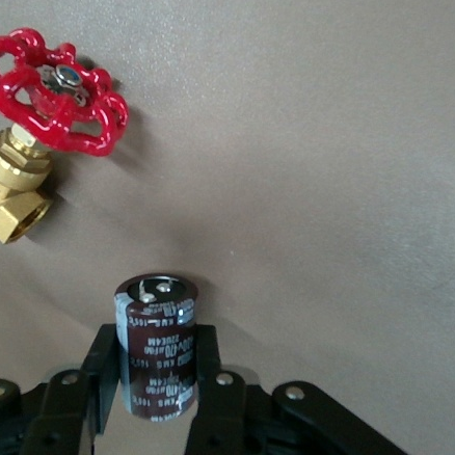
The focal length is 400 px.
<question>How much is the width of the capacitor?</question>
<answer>27 millimetres.</answer>
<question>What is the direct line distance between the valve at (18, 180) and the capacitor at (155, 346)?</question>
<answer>77 millimetres.</answer>
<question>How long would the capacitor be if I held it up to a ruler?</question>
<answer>54 millimetres.</answer>
